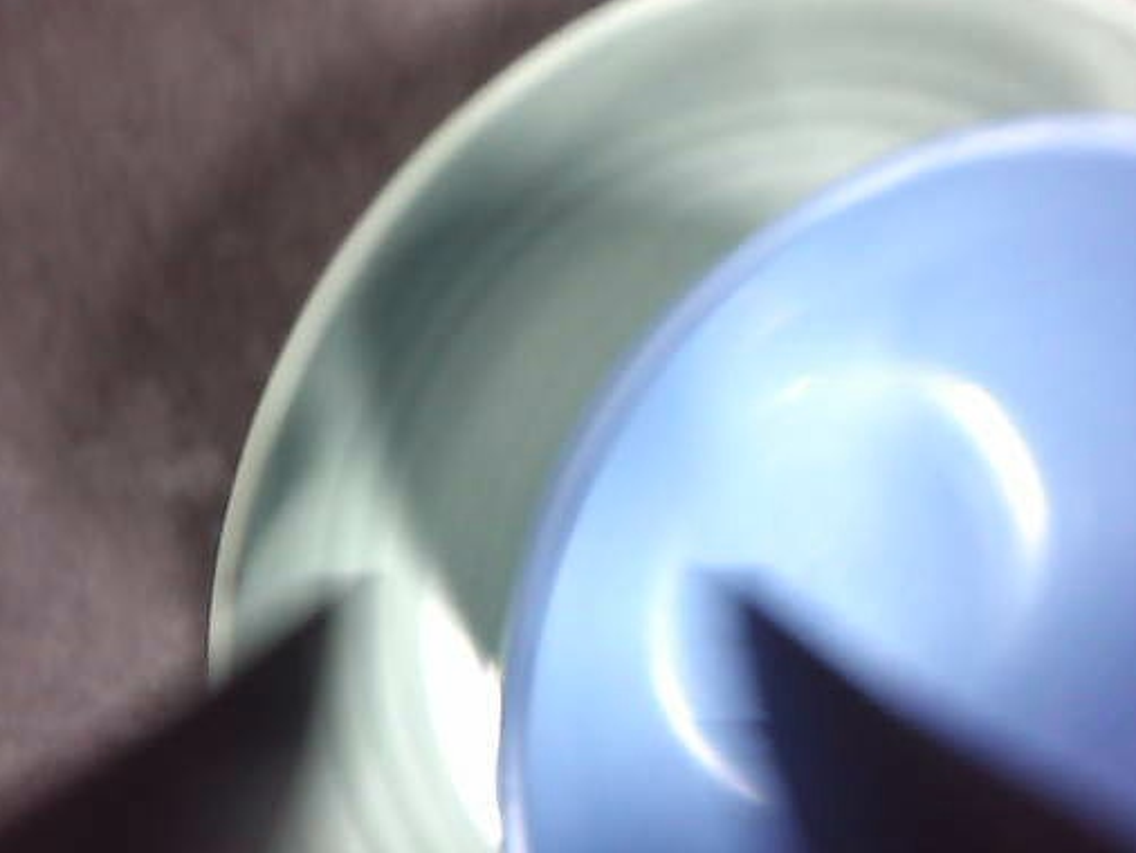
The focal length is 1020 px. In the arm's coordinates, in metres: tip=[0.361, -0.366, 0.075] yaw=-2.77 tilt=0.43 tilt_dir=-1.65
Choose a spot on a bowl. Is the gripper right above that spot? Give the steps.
Bowl: pixel (928, 490)
Going straight down, the gripper lands at: (498, 545)
Gap right in the image ≈ 0.075 m
Gap up in the image ≈ 0.006 m
Image right, in the arm's axes = (cos(yaw), sin(yaw)) = (cos(-2.77), sin(-2.77)) = (-0.932, -0.363)
Image up, in the arm's axes = (-sin(yaw), cos(yaw)) = (0.363, -0.932)
Move = gap right × image right + gap up × image up = 0.075 × (-0.932, -0.363) + 0.006 × (0.363, -0.932) = (-0.068, -0.033) m
Goal = tip + move = (0.361, -0.366) + (-0.068, -0.033) = (0.293, -0.399) m
Length of the move = √((-0.068)² + (-0.033)²) = 0.076 m
Lined up (within 0.02 m)? 0.076 ≥ 0.02, so no
